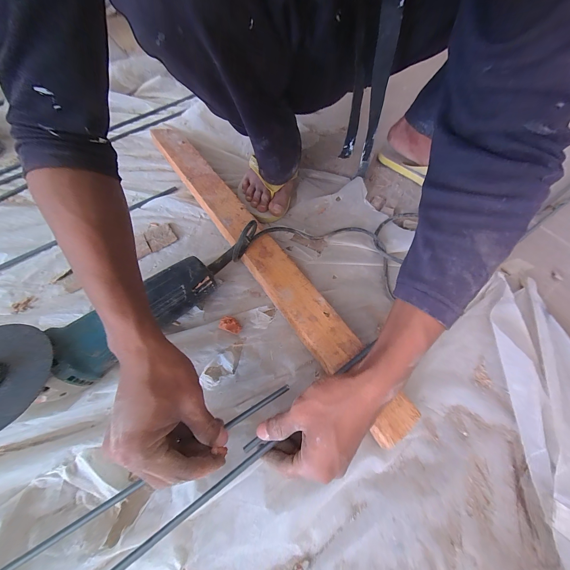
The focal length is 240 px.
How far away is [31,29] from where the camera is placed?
163 mm

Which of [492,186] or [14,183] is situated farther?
[14,183]

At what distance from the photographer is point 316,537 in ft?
0.774

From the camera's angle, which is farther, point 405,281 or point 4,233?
point 4,233

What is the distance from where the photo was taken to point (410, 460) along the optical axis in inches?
10.67

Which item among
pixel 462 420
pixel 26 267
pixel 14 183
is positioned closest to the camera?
pixel 462 420

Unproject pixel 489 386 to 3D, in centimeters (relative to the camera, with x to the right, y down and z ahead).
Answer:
(26.2, 12.9, 31.1)

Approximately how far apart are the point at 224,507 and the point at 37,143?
37.0 centimetres

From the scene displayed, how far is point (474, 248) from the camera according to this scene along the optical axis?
7.36 inches

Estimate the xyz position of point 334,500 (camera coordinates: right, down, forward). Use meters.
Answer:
(0.051, 0.218, 0.247)

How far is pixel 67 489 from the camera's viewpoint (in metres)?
0.246

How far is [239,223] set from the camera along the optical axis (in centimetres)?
38.6

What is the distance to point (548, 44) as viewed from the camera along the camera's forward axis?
0.142 m

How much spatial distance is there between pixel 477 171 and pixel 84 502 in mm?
471

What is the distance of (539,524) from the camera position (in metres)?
0.242

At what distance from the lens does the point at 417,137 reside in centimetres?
44.7

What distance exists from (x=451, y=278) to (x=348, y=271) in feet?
0.660

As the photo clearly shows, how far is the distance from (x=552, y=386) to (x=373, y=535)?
10.41 inches

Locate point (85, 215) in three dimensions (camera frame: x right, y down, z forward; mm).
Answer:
(-177, -62, 216)

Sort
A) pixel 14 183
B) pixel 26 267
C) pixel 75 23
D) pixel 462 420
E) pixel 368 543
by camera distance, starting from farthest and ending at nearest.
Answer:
pixel 14 183, pixel 26 267, pixel 462 420, pixel 368 543, pixel 75 23

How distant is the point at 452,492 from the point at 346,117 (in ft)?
2.270

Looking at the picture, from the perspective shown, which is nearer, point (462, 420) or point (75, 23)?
point (75, 23)

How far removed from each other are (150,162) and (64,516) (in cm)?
55.7
